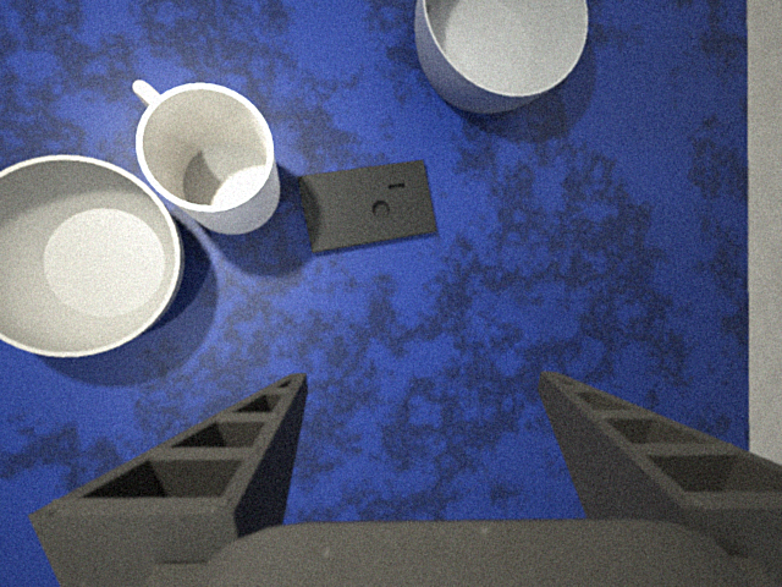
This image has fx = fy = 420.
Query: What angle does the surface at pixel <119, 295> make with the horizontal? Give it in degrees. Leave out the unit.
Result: 0
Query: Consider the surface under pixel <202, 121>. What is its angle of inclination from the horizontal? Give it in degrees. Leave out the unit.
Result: 90
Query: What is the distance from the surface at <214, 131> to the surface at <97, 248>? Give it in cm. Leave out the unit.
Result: 14.1
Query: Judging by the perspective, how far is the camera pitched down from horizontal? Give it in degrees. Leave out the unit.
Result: 78
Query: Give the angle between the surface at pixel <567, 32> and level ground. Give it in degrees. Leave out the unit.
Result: 83
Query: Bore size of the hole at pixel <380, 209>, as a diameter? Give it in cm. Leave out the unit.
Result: 1.8
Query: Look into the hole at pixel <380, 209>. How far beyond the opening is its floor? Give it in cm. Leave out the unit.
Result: 0.8
